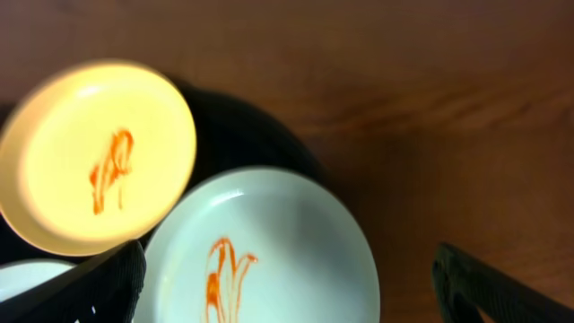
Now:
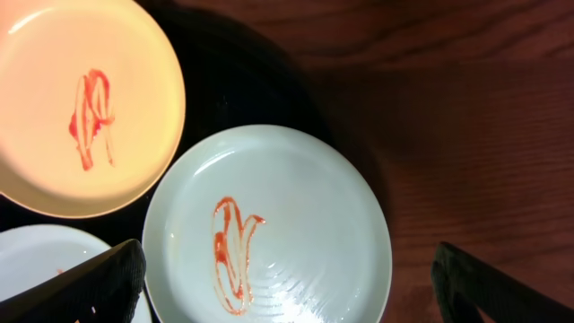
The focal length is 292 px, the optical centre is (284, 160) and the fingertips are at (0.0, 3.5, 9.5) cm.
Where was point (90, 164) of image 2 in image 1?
[100, 209]
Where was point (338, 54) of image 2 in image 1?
[324, 123]
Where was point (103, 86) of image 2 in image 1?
[127, 143]
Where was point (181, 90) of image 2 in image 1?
[193, 145]
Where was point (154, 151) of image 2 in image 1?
[160, 198]
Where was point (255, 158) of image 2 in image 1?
[254, 201]
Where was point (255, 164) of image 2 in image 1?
[253, 206]
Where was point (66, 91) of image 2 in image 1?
[96, 145]
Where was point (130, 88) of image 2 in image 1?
[150, 144]
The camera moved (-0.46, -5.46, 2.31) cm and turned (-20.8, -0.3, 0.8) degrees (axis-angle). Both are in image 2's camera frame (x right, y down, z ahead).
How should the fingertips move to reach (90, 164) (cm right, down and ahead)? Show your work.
Match in image 1: (100, 209)
Lens distortion: small
Without the rotation = (100, 209) rotated by (20.8, 0.3, -0.8) degrees = (101, 104)
Disparity in y = 104 - 164 = -60 px
Pixels from centre = 104 - 160 = -56 px
Depth = (focal length * move down - pixels from centre * move ahead) / disparity = (292 * (-5.46) - (-56) * 2.31) / (-60) = (-1594.32 - (-129.36)) / (-60) = -1464.96 / (-60) = 24.4 cm
Right of the camera ~ -16.5 cm
Down from the camera ~ 0.4 cm
From the fingertips = (right, down, depth) - fingertips = (-16.5, 0.4, 24.4) - (0.0, 3.5, 9.5) = (-16.5, -3.1, 14.9) cm
Between the fingers? no
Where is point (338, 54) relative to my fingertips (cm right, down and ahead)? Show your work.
Match in image 1: (324, 123)
Lens distortion: small
Without the rotation = (324, 123) rotated by (20.8, 0.3, -0.8) degrees = (329, 4)
Disparity in y = 4 - 54 = -50 px
Pixels from centre = 4 - 160 = -156 px
Depth = (focal length * move down - pixels from centre * move ahead) / disparity = (292 * (-5.46) - (-156) * 2.31) / (-50) = (-1594.32 - (-360.36)) / (-50) = -1233.96 / (-50) = 24.7 cm
Right of the camera = (x - centre x) * depth / focal length = (338 - 284) * 24.7 / 292 = 4.6 cm
Down from the camera = (y - centre y) * depth / focal length = (54 - 160) * 24.7 / 292 = -9.0 cm
From the fingertips = (right, down, depth) - fingertips = (4.6, -9.0, 24.7) - (0.0, 3.5, 9.5) = (4.6, -12.5, 15.2) cm
Between the fingers? no
